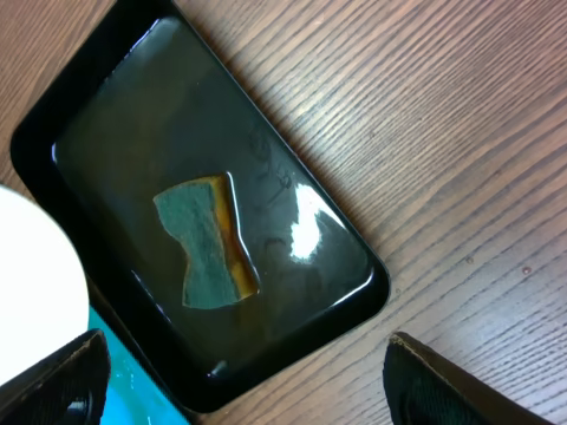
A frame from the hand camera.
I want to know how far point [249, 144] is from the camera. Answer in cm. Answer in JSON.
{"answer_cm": 28.2}
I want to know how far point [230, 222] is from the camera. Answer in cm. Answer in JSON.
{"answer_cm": 29.0}
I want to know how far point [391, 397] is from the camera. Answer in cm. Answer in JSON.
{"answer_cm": 9.4}
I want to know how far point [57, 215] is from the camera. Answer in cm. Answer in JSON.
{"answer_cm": 30.1}
